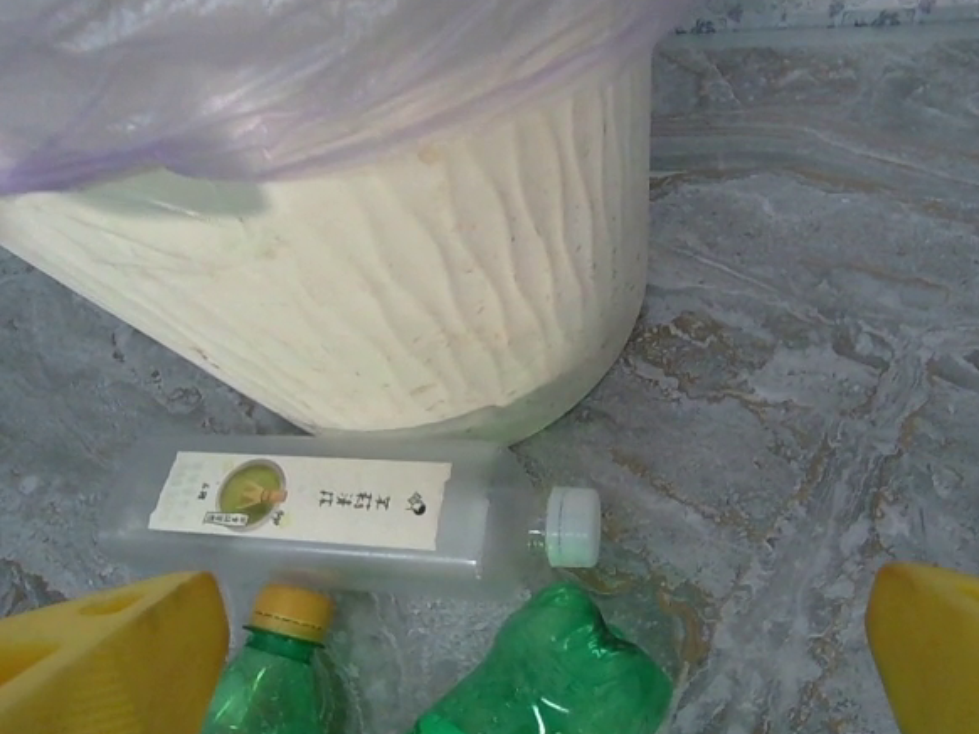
the bin near (423, 285) lateral offset from jaws ... left by 1.3in
remaining fingertip advance to the bin near (423, 285) ... 4.2in
